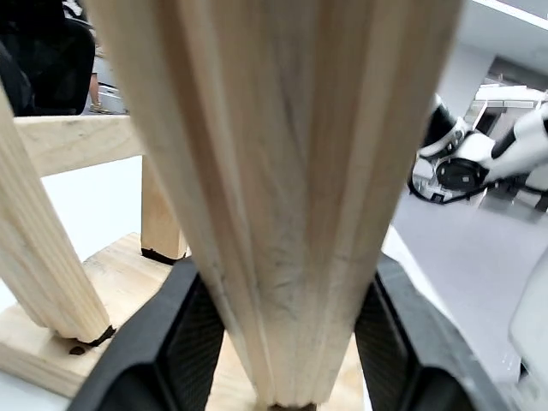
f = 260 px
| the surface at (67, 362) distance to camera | 15.0 cm. |
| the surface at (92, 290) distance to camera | 15.1 cm. |
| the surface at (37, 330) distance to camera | 16.2 cm. |
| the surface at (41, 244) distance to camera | 12.2 cm. |
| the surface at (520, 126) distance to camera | 29.5 cm. |
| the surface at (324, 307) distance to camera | 6.8 cm. |
